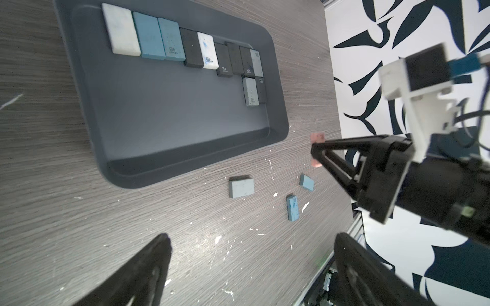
end effector approach offset of the storage box seen at column 172, row 119: 0.146 m
jaw alignment to the storage box seen at column 172, row 119: 0.098 m left and 0.020 m up
